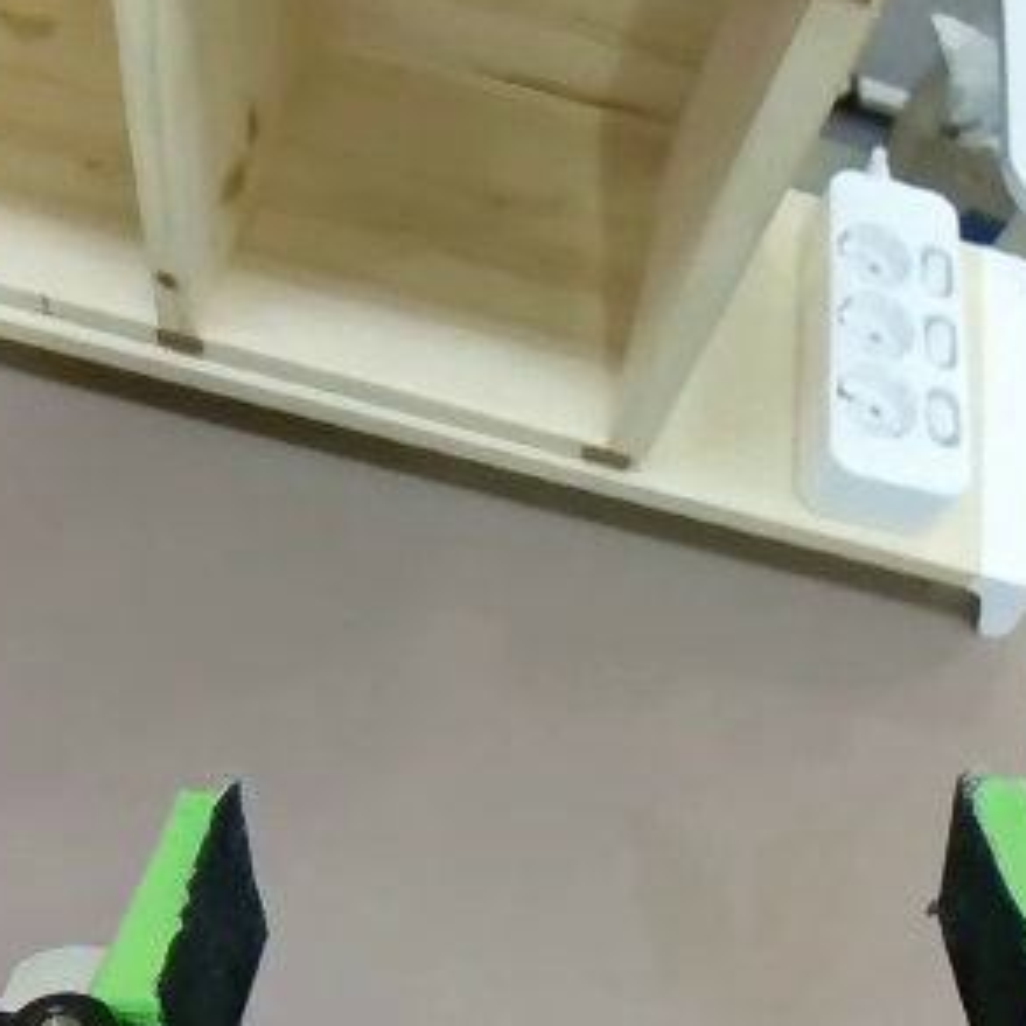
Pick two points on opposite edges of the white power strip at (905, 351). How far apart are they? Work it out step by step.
Physical size: about 7.6 cm
Edge pixels: (803, 351), (964, 351)
Size in pixels = 964 - 803 = 161 px
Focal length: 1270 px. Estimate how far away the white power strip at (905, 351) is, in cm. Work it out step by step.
Depth = focal length * physical size / size in pixels = 1270 * 7.6 / 161 = 60.0 cm
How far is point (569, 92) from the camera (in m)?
0.608
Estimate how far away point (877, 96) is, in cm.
204.2
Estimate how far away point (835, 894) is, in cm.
53.1
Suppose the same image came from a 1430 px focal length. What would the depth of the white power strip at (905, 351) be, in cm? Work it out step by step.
Depth = focal length * physical size / size in pixels = 1430 * 7.6 / 161 = 67.5 cm
